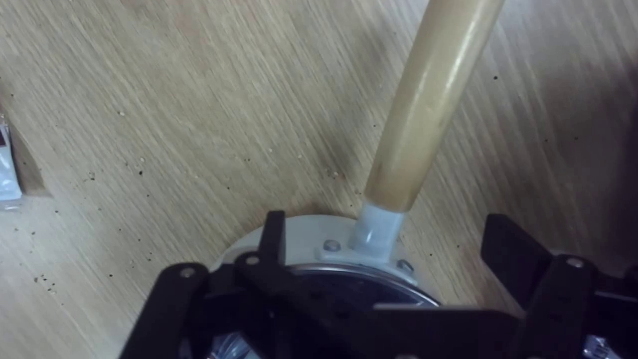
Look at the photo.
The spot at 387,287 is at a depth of 6.1 in.
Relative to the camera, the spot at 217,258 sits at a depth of 9.5 in.
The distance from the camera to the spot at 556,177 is 8.8 in.
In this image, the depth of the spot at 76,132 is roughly 8.8 in.
